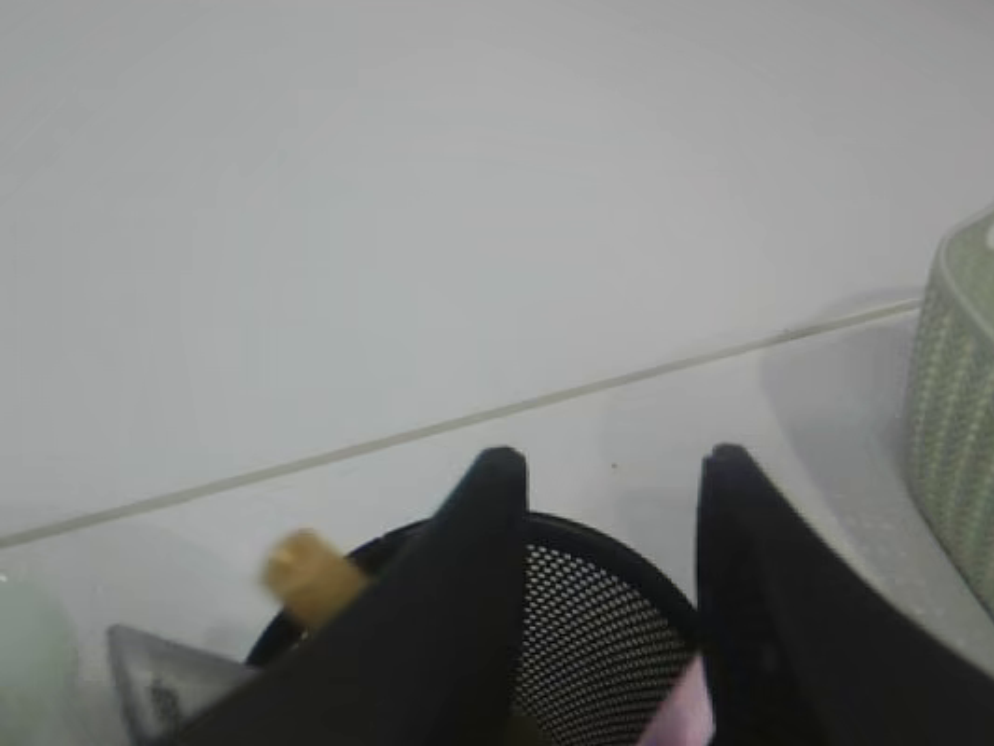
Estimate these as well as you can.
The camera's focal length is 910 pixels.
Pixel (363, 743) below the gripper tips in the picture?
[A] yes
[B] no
[A]
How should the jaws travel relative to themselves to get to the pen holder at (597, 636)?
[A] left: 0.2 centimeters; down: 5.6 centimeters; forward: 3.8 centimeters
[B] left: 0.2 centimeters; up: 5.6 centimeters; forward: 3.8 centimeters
[A]
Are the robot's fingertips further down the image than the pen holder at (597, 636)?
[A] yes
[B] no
[B]
